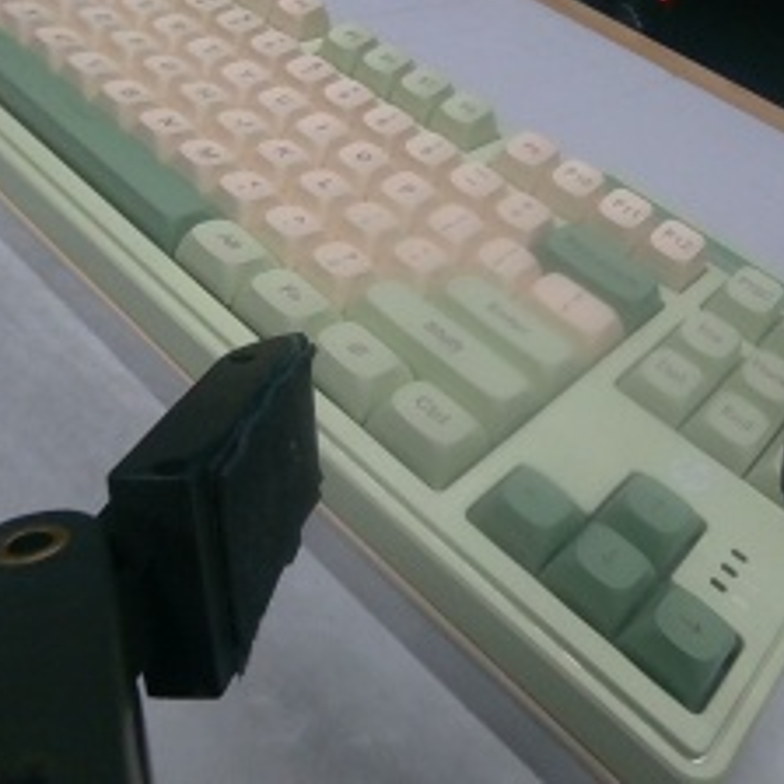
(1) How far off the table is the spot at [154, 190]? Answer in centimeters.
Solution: Roughly 2.8 cm
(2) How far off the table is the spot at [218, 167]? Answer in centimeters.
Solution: Roughly 2.9 cm
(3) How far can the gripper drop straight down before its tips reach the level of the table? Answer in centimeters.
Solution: Roughly 7.4 cm
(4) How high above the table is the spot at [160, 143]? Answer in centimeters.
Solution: Roughly 2.7 cm
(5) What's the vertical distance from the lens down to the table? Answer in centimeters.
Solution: Roughly 14.8 cm
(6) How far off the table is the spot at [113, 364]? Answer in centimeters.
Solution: Roughly 0.0 cm
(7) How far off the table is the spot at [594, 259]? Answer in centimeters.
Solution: Roughly 3.4 cm
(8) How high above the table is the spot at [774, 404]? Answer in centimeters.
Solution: Roughly 3.3 cm
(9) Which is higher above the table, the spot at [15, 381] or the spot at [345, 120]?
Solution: The spot at [345, 120]
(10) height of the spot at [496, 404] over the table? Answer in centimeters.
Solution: Roughly 2.9 cm
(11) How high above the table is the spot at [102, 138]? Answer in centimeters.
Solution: Roughly 2.8 cm
